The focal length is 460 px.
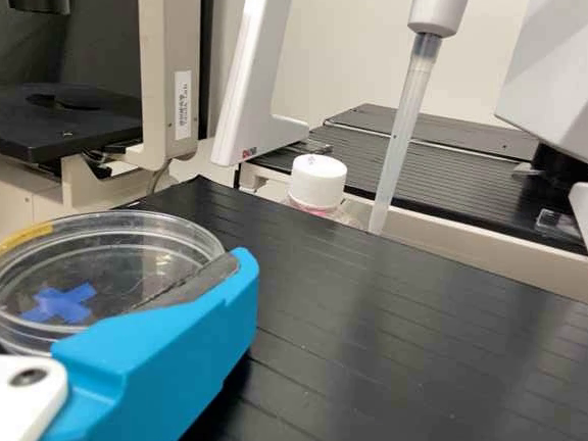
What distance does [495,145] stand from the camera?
599 millimetres

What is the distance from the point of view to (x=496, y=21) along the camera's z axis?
0.92 meters

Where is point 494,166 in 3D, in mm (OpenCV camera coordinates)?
(216, -58, 498)

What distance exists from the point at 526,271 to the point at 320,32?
903 mm

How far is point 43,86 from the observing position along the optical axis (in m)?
0.50

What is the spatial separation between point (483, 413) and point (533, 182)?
364mm

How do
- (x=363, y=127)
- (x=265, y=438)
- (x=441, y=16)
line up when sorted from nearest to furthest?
(x=265, y=438), (x=441, y=16), (x=363, y=127)

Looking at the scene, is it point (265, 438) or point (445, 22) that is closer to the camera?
point (265, 438)

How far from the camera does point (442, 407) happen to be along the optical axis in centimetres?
15.2

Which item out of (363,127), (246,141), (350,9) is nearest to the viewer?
(246,141)

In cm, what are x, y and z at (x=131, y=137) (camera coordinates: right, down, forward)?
(-13.8, -7.1, 39.0)

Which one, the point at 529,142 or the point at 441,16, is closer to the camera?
the point at 441,16

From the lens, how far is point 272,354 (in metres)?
0.17

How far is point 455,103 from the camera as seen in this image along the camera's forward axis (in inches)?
39.10

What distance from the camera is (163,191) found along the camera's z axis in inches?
12.45

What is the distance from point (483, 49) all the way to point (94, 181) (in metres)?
0.85

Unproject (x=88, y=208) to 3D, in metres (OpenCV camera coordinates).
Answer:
(-0.171, -0.010, 0.383)

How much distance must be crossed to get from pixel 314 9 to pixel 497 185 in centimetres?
79.6

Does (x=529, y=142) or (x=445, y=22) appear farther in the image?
(x=529, y=142)

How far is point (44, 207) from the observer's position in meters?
0.39

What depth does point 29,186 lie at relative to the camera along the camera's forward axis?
399 mm

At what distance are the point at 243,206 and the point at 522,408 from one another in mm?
196

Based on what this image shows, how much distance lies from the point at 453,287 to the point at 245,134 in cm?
21.9
